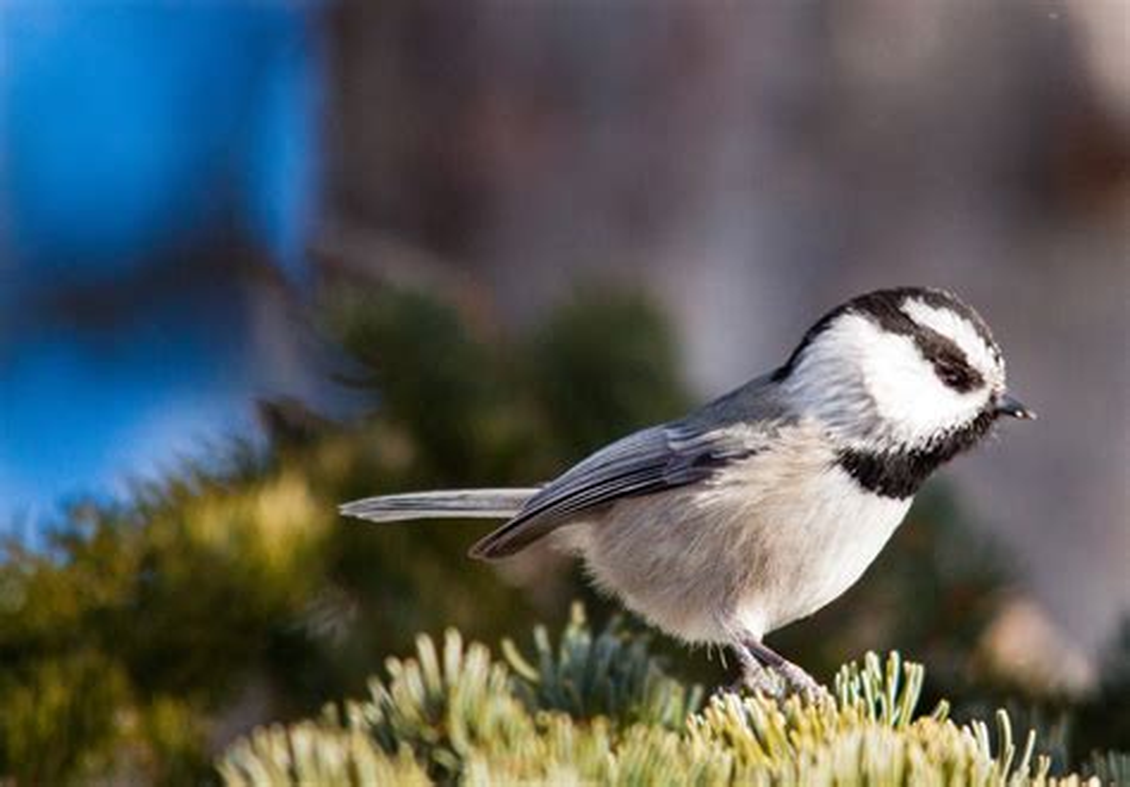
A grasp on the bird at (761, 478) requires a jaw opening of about 5.4 cm.
